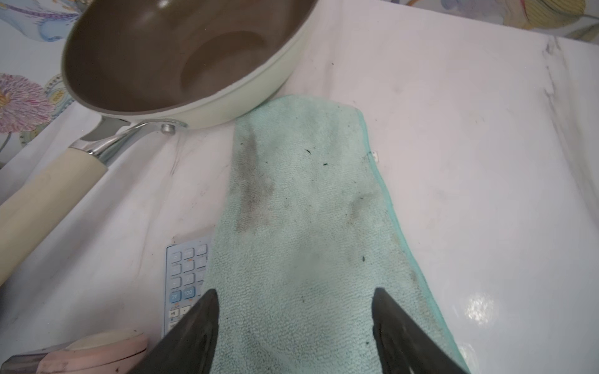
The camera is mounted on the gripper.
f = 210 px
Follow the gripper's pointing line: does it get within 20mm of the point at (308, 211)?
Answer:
no
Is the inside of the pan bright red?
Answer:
No, it's brown.
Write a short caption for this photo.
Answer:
Stained towel on a kitchen-style surface
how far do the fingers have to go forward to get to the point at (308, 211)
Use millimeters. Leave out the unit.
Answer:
112
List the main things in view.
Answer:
Pan, green cloth, keypad-like object, pink object, gripper fingers
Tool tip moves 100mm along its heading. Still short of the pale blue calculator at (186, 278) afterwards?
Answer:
no
